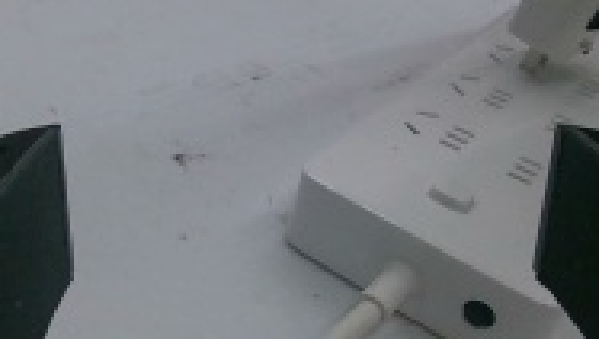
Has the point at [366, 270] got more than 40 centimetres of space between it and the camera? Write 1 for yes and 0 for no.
0

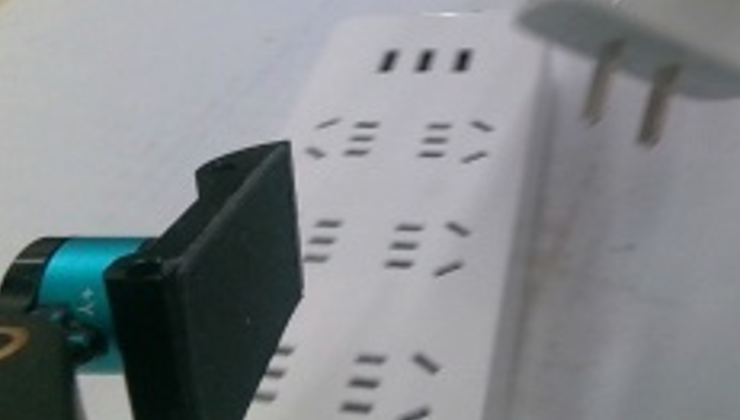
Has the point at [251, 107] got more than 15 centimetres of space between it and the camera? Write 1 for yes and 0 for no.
1

